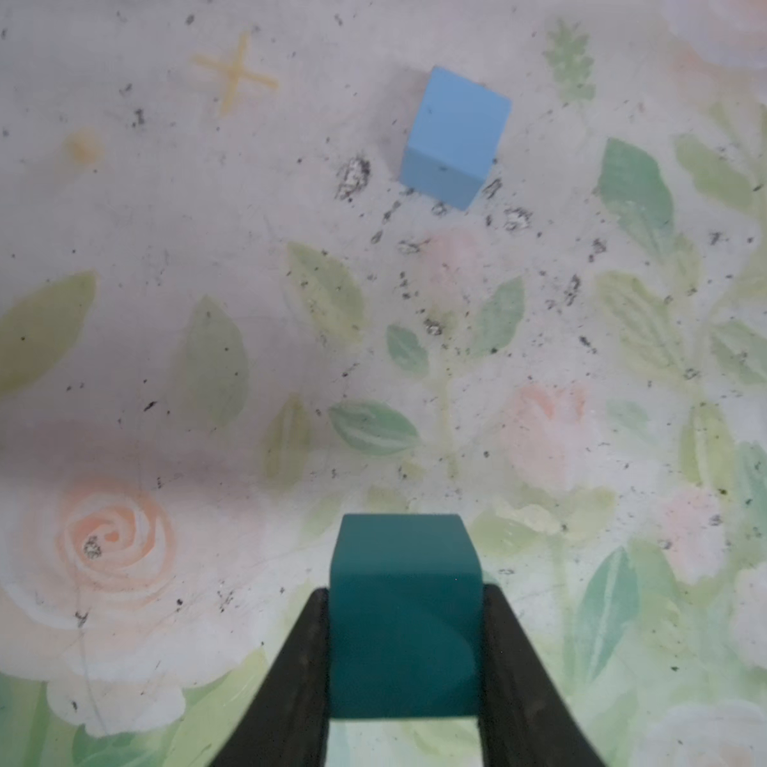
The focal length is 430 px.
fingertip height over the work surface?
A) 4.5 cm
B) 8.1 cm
B
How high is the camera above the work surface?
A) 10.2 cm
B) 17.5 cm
B
